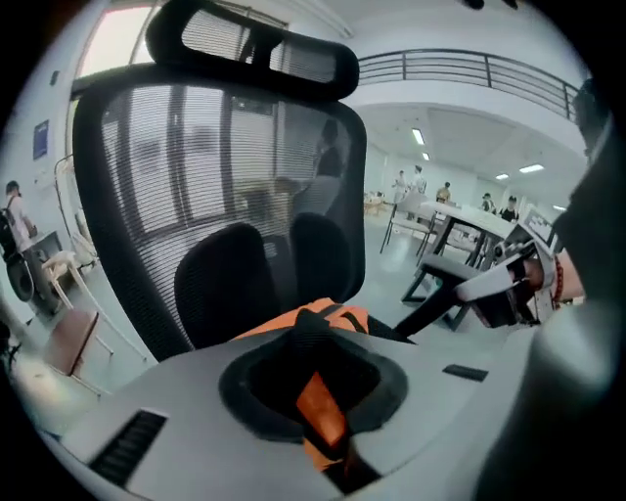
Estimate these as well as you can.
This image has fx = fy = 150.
Relative to the camera, pixel (x=210, y=280) sits at a depth of 162 millimetres.
Relative to the camera, pixel (x=393, y=314) sits at a depth of 964 millimetres.
Relative to the camera, pixel (x=346, y=251) sits at a depth of 326 millimetres.
Relative to the camera, pixel (x=390, y=159) sits at a depth of 5539 millimetres.
Relative to the camera, pixel (x=340, y=130) sits at a depth of 273 millimetres.
Relative to the camera, pixel (x=372, y=306) sits at a depth of 1041 millimetres.
The scene depth at pixel (x=339, y=244) is 308 millimetres.
The vector from pixel (x=372, y=306) to pixel (x=210, y=280) has a length of 1124 millimetres.
